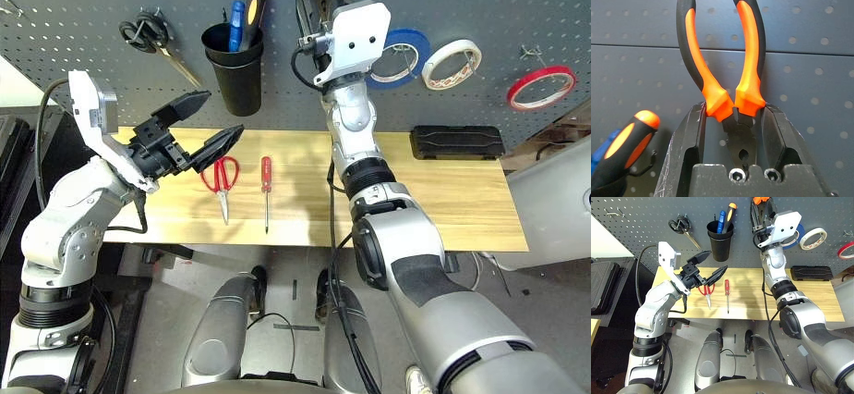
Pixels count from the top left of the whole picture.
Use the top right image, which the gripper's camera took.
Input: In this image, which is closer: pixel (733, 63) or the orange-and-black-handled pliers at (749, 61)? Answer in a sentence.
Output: Between pixel (733, 63) and the orange-and-black-handled pliers at (749, 61), the one that comes first in depth is the orange-and-black-handled pliers at (749, 61).
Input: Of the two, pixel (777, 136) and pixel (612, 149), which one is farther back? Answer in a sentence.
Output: In this photo, of pixel (777, 136) and pixel (612, 149), the more distant one is pixel (612, 149).
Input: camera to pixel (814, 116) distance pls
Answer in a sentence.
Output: In this image, the depth of pixel (814, 116) is roughly 13.6 centimetres.
